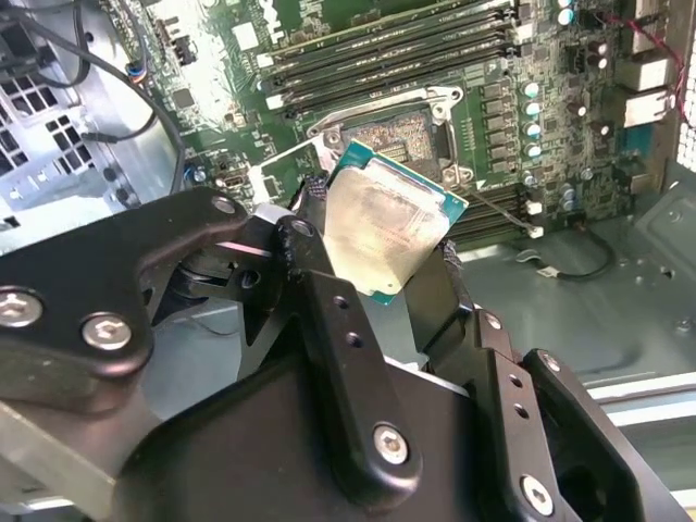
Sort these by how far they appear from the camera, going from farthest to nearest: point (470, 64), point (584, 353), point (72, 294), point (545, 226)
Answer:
point (545, 226), point (470, 64), point (584, 353), point (72, 294)

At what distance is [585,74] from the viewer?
0.264m

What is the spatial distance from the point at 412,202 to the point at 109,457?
108 mm

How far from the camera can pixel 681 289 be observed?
0.760 ft

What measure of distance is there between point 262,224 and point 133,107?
234mm

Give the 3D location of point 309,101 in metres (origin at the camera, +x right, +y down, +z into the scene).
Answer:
(-0.023, -0.100, 0.274)

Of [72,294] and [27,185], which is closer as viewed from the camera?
[72,294]

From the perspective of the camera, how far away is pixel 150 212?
8.8 cm

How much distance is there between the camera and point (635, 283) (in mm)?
263

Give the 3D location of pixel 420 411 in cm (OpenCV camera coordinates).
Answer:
(1.4, 2.8, 7.9)

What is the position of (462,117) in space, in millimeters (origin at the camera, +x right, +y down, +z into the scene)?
(76, -92, 280)

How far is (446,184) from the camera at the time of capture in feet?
0.992

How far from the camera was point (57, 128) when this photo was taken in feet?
0.910

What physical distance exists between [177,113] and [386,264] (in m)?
0.204

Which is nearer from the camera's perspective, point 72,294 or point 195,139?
point 72,294

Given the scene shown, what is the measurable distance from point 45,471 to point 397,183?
11.2 centimetres

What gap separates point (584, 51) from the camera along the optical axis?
250 millimetres

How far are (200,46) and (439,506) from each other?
0.905 ft

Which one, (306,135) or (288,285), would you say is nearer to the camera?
(288,285)

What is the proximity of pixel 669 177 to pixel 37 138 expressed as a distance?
0.389 meters

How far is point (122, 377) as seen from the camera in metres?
0.057

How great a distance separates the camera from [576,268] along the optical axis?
289 mm

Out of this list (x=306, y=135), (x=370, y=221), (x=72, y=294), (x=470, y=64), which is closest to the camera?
(x=72, y=294)
